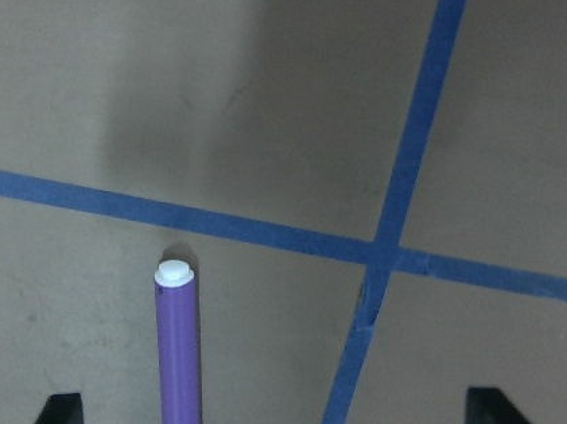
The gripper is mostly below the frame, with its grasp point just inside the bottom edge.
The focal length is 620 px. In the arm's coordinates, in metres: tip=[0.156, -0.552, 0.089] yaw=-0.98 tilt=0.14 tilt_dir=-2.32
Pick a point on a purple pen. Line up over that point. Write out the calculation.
Purple pen: at (174, 277)
Spot straight below the gripper: (246, 268)
Gap right in the image ≈ -0.028 m
Gap up in the image ≈ 0.002 m
Image right, in the arm's axes = (cos(yaw), sin(yaw)) = (cos(-0.98), sin(-0.98)) = (0.557, -0.830)
Image up, in the arm's axes = (-sin(yaw), cos(yaw)) = (0.830, 0.557)
Move = gap right · image right + gap up · image up = -0.028 · (0.557, -0.830) + 0.002 · (0.830, 0.557) = (-0.014, 0.024) m
Target = tip + move = (0.156, -0.552) + (-0.014, 0.024) = (0.142, -0.528) m
Distance to move = √((-0.014)² + 0.024²) = 0.028 m
Already lined up (within 0.02 m)? 0.028 ≥ 0.02, so no
